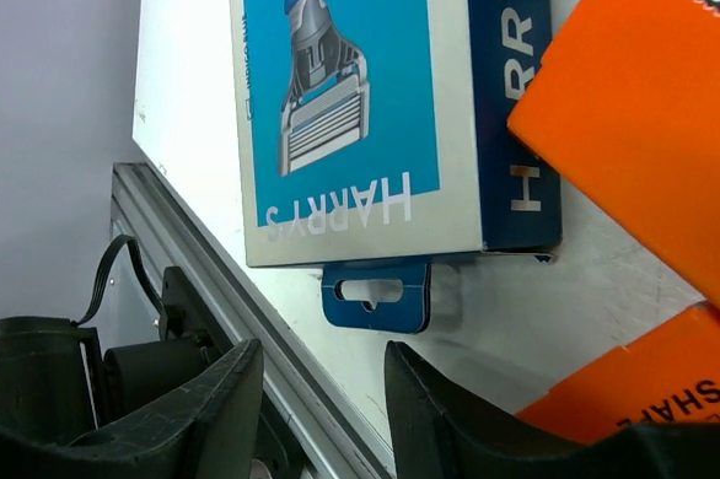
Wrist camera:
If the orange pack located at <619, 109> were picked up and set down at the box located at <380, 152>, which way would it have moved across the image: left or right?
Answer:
left
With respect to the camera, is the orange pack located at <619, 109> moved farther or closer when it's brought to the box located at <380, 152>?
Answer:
farther
